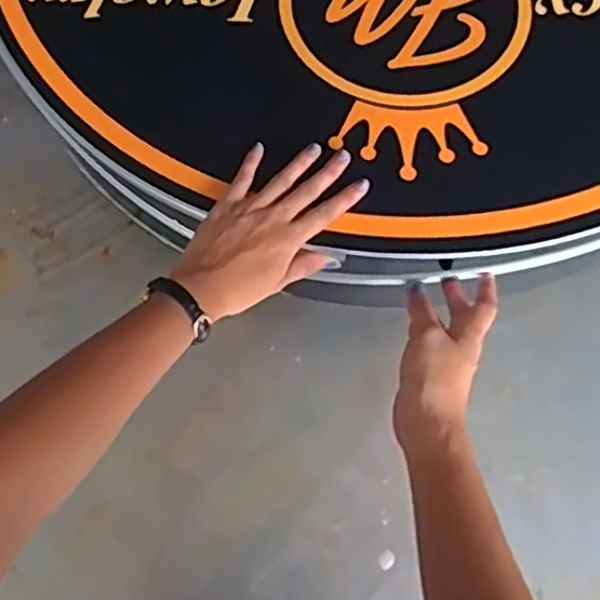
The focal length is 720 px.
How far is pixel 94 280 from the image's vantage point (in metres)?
0.760

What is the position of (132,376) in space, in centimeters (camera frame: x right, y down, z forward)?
(-10.9, 4.7, 46.9)

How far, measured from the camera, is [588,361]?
73.5cm

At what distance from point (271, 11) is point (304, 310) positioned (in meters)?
0.298

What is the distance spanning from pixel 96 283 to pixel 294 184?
0.278 m

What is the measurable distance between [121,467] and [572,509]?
0.414m

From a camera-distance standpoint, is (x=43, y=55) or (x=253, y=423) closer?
(x=43, y=55)

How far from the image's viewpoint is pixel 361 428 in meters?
0.708

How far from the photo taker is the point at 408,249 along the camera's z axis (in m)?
0.601

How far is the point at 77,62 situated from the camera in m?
0.639

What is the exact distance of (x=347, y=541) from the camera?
2.256 ft

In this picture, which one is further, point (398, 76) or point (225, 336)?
point (225, 336)

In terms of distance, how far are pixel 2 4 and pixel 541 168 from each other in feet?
1.731

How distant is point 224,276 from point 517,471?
0.346 m

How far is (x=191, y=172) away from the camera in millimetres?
608

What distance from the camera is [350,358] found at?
0.722m

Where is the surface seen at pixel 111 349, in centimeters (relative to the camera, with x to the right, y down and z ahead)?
(-12.2, 3.0, 46.7)

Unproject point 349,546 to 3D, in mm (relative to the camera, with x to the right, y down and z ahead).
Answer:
(42, 214, 687)

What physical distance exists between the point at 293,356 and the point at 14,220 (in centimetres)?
33.9

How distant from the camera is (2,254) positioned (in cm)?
75.5
